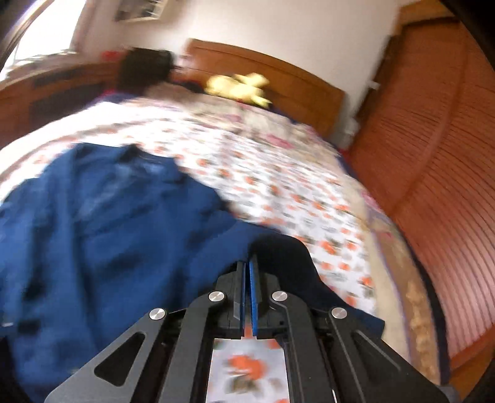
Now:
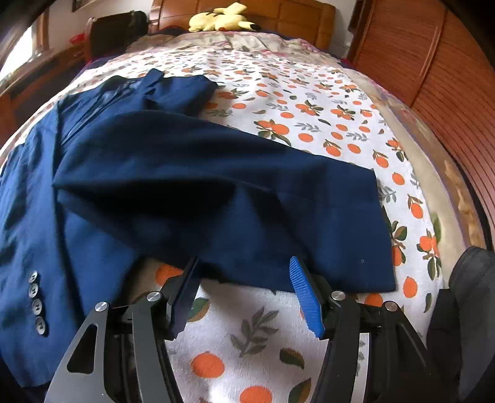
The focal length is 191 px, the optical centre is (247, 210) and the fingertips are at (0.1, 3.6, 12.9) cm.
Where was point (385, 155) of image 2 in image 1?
[355, 294]
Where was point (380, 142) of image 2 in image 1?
[355, 281]
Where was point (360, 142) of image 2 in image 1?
[337, 283]
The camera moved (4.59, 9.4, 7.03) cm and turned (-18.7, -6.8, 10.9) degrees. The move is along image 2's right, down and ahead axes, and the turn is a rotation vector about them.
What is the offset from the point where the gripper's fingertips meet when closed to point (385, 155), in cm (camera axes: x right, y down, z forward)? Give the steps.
In image 1: (355, 294)
Lens distortion: too large to triangulate
Depth by eye: about 21.0 cm
Right of the camera: about 19.5 cm
Down from the camera: about -7.9 cm
Offset = (right, down, depth) - fingertips = (19.5, -7.9, 21.0) - (0.1, 3.6, 12.9) = (19.4, -11.5, 8.1) cm
Between the fingers? no
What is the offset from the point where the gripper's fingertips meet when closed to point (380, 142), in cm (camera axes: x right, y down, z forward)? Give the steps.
In image 1: (355, 281)
Lens distortion: too large to triangulate
Depth by eye: about 22.6 cm
Right of the camera: about 20.5 cm
Down from the camera: about -10.5 cm
Offset = (right, down, depth) - fingertips = (20.5, -10.5, 22.6) - (0.1, 3.6, 12.9) = (20.4, -14.1, 9.7) cm
Between the fingers? no
